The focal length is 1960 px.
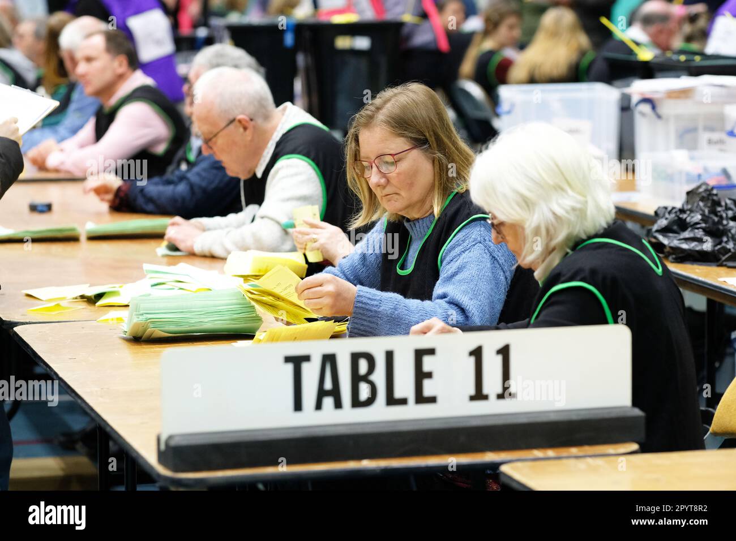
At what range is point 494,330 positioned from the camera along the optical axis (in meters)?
3.77

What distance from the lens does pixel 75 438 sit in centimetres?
838

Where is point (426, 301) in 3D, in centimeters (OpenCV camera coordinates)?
(14, 8, 479)

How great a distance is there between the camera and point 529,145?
3.88m

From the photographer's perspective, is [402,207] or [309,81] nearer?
[402,207]

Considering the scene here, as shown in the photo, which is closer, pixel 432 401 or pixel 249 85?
pixel 432 401

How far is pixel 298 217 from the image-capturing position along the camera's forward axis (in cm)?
638

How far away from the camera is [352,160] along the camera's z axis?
5.33 meters

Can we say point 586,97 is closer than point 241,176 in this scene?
No

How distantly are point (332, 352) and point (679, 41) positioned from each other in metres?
11.1

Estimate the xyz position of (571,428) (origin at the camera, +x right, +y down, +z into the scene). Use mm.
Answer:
(371, 289, 3578)

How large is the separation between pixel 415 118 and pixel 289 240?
1.83m

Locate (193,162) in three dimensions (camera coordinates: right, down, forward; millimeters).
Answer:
(-809, -502, 9082)

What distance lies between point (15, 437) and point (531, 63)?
6.62 metres

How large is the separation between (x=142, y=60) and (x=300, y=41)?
1520 millimetres

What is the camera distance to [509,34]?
16.7 metres

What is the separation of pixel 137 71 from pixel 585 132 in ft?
7.93

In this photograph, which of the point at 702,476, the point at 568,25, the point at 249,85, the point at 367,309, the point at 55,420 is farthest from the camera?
the point at 568,25

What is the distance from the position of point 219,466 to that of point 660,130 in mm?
5583

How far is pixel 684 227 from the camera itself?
6.85 m

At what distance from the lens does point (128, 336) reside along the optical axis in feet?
16.6

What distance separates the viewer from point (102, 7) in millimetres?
13557

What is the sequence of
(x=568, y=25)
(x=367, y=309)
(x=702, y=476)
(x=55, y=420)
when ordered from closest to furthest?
(x=702, y=476) < (x=367, y=309) < (x=55, y=420) < (x=568, y=25)
